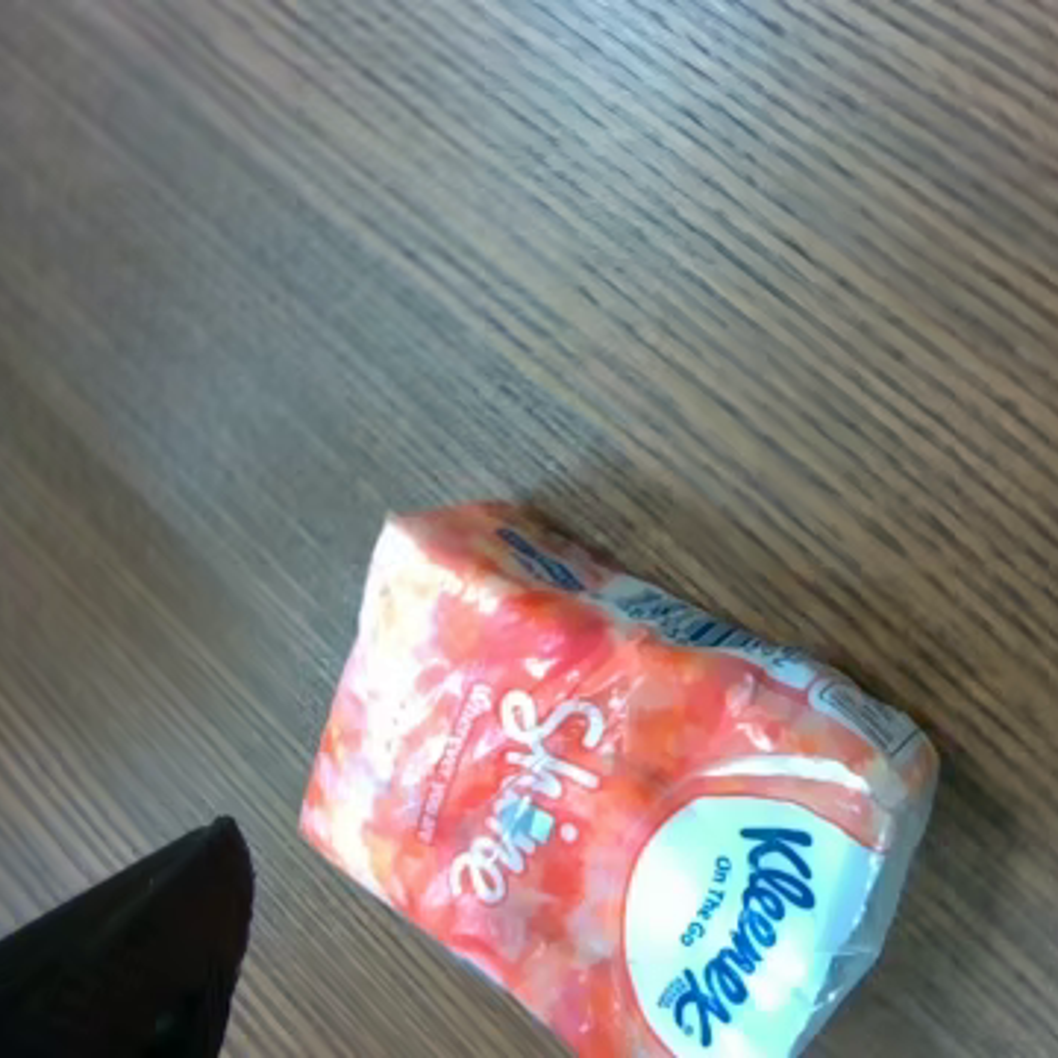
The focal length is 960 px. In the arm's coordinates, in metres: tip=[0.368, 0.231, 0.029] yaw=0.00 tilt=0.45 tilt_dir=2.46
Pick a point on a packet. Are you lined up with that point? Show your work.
Packet: at (624, 794)
Going straight down, the gripper lands at: (712, 807)
Offset right in the picture ≈ -0.011 m
Offset up in the picture ≈ 0.000 m
Picture right, in the arm's axes = (cos(yaw), sin(yaw)) = (cos(0.00), sin(0.00)) = (1.000, 0.000)
Picture up, in the arm's axes = (-sin(yaw), cos(yaw)) = (0.000, 1.000)
Move = offset right × picture right + offset up × picture up = -0.011 × (1.000, 0.000) + 0.000 × (0.000, 1.000) = (-0.011, 0.000) m
Target = tip + move = (0.368, 0.231) + (-0.011, 0.000) = (0.357, 0.231) m
Length of the move = √((-0.011)² + 0.000²) = 0.011 m
Lined up (within 0.02 m)? 0.011 < 0.02, so yes
